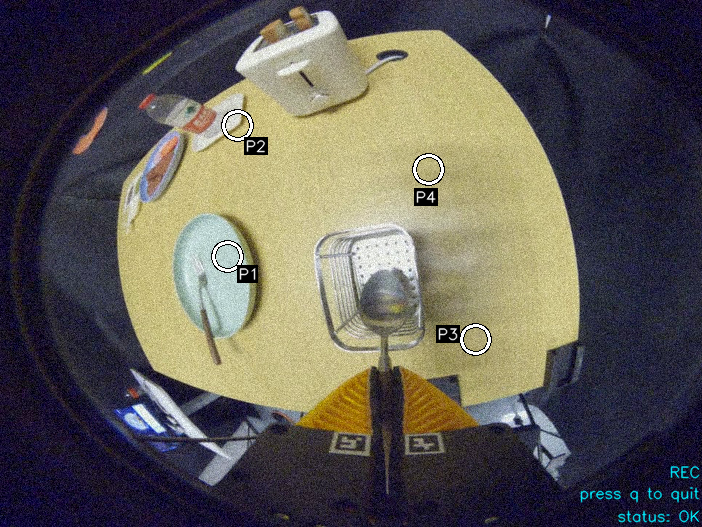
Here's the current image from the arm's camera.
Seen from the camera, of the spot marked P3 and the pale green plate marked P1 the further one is the pale green plate marked P1.
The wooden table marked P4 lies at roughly 25.4 centimetres from the camera.
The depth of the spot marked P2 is 32.1 centimetres.
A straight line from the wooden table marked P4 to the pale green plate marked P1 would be 31.7 centimetres long.
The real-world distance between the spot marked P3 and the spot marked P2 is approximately 55.8 centimetres.
